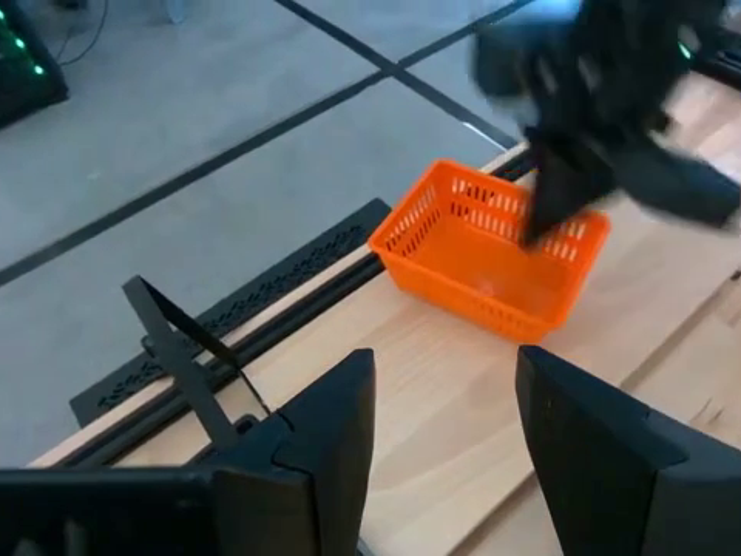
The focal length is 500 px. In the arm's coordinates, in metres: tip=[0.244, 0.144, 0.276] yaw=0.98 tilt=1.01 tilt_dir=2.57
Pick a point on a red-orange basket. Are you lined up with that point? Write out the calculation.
Red-orange basket: at (487, 254)
Going straight down, the gripper lands: below the image
Error right in the image ~ 0.060 m
Error up in the image ~ 0.239 m
Image right, in the arm's axes = (cos(yaw), sin(yaw)) = (cos(0.98), sin(0.98)) = (0.557, 0.830)
Image up, in the arm's axes = (-sin(yaw), cos(yaw)) = (-0.830, 0.557)
Move = error right * image right + error up * image up = 0.060 * (0.557, 0.830) + 0.239 * (-0.830, 0.557) = (-0.165, 0.183) m
Target = tip + move = (0.244, 0.144) + (-0.165, 0.183) = (0.079, 0.327) m
Length of the move = sqrt((-0.165)**2 + 0.183**2) = 0.246 m
Lined up (within 0.02 m)? 0.246 >= 0.02, so no
